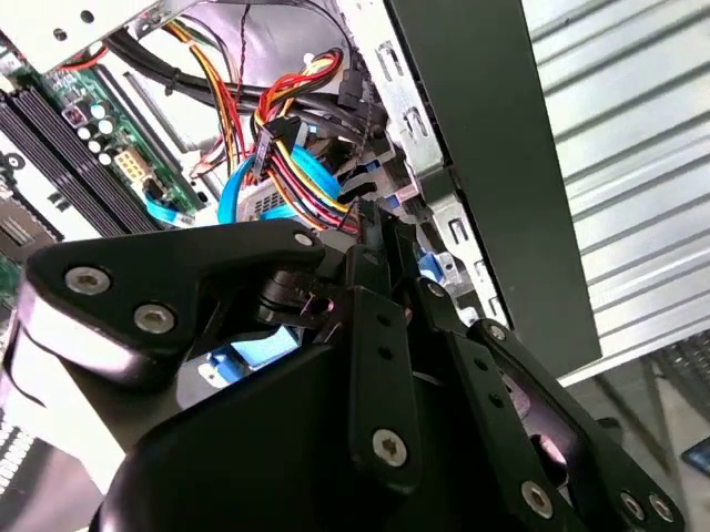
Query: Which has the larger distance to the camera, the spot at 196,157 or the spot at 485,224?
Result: the spot at 196,157
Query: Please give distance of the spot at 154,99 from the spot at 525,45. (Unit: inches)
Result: roughly 9.5 in
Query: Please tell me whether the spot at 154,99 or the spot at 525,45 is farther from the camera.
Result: the spot at 154,99
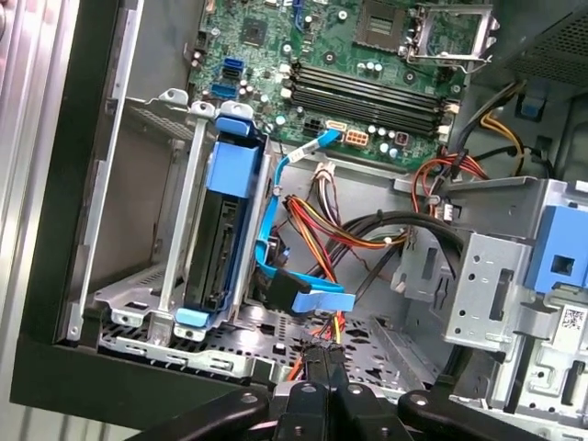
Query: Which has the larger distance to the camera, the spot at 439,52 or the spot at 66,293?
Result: the spot at 439,52
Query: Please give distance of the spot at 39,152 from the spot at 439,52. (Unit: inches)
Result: roughly 15.3 in
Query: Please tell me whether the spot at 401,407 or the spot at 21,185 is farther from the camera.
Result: the spot at 21,185
